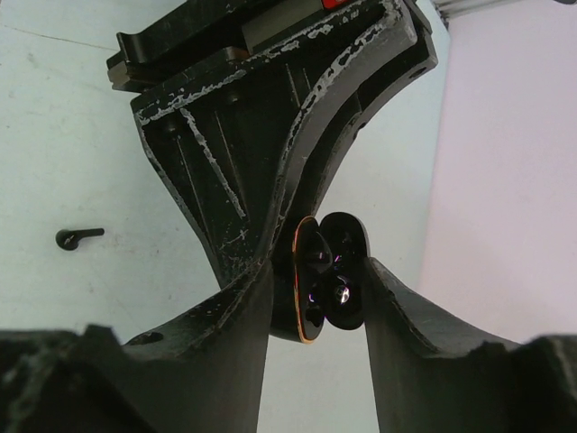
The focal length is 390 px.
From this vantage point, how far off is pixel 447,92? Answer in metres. about 0.817 m
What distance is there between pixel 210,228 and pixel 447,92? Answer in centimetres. about 80.6 cm
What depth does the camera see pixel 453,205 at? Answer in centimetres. about 75.3 cm
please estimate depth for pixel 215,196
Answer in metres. about 0.153 m
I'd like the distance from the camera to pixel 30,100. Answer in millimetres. about 270 mm
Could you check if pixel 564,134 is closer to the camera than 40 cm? no
